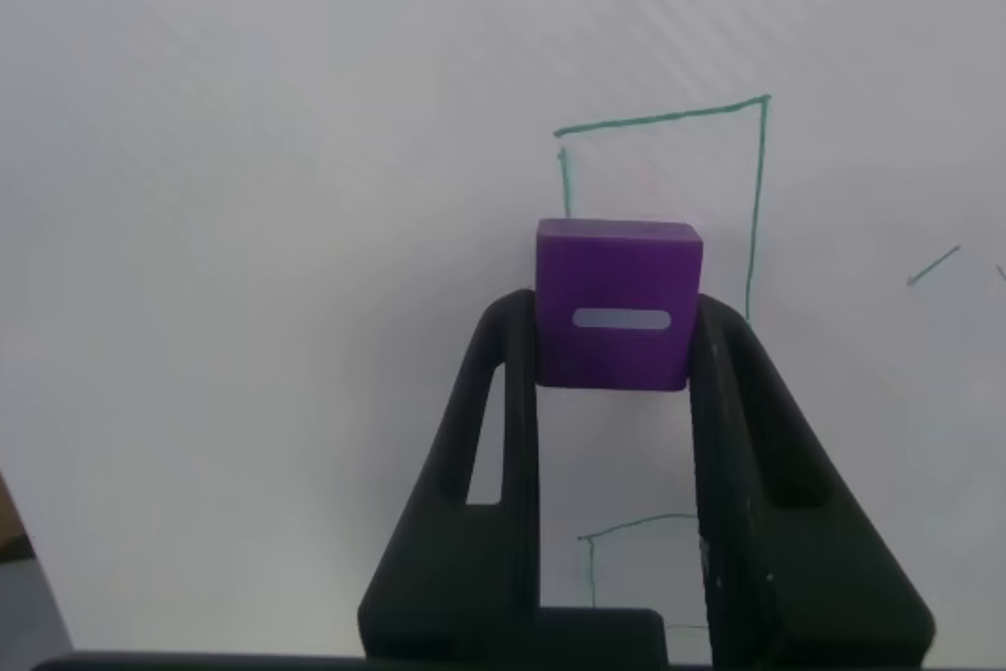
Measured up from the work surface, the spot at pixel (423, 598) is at 90mm.
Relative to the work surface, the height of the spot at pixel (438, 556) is 84mm.
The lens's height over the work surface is 139mm.
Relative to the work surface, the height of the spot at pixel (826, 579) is 89mm.
